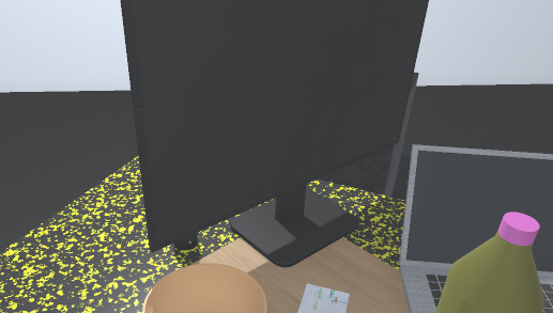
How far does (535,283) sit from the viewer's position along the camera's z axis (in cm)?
42.8

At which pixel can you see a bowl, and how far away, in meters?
[204,312], 0.699 meters

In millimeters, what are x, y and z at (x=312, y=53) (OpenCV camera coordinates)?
(57, -162, 748)

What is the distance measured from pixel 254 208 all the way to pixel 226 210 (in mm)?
189

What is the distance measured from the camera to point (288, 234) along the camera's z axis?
87.1cm

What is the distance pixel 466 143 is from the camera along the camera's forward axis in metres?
2.743

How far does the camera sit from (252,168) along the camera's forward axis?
0.758m

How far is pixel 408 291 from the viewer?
75.4cm

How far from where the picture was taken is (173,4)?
55.4cm

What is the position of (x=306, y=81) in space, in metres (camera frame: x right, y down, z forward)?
(0.048, -0.121, 0.764)

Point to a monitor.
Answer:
(267, 91)

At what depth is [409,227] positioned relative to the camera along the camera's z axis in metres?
0.805

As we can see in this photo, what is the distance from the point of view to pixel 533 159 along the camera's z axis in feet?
2.591
